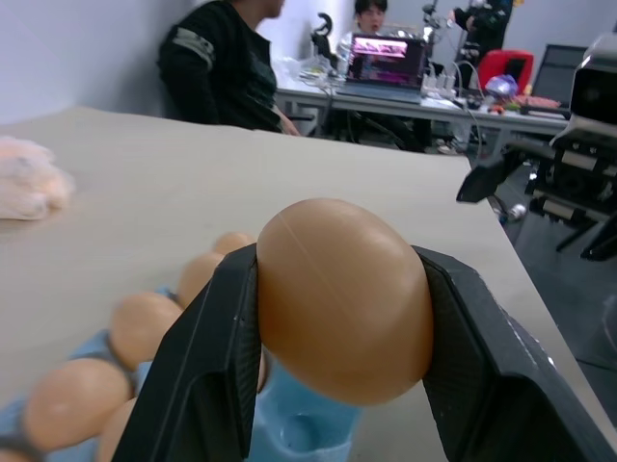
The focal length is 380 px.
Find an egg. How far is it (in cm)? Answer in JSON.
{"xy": [345, 310], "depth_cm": 7.7}
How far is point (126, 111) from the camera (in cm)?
87.6
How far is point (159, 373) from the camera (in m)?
0.062
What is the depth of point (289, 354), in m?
0.082
